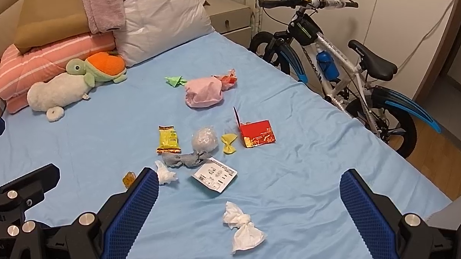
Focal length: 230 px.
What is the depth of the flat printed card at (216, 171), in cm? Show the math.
Real size: about 7.4 cm
Endpoints: (206, 187), (223, 163)
Size in pixels = sqrt((223 - 206)^2 + (187 - 163)^2) = 29 px
Depth = focal length * real size / size in pixels = 230 * 7.4 / 29 = 58.7 cm
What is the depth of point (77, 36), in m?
0.74
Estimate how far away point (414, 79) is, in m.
1.02
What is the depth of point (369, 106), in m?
1.02
